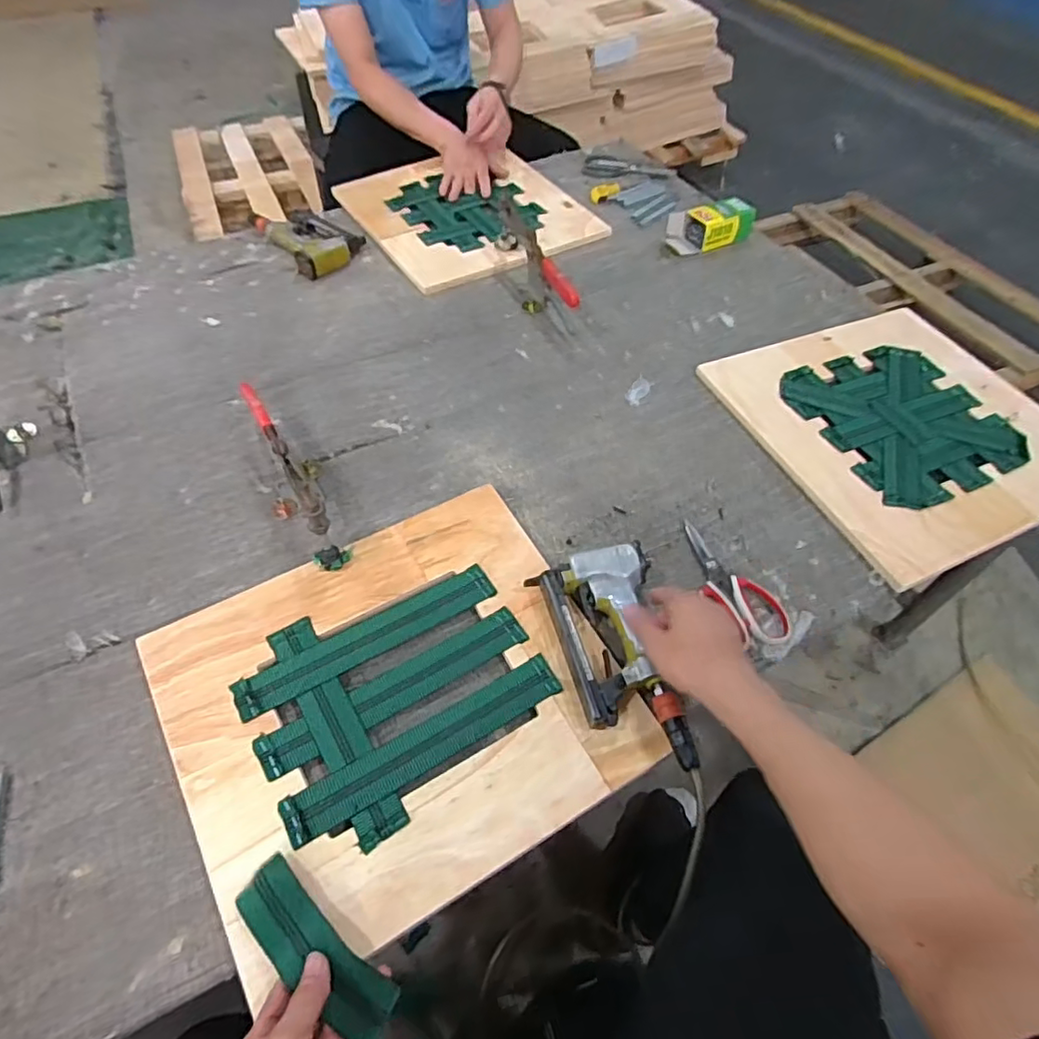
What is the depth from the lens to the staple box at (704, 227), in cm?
114.5
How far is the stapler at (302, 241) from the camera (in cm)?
112.6
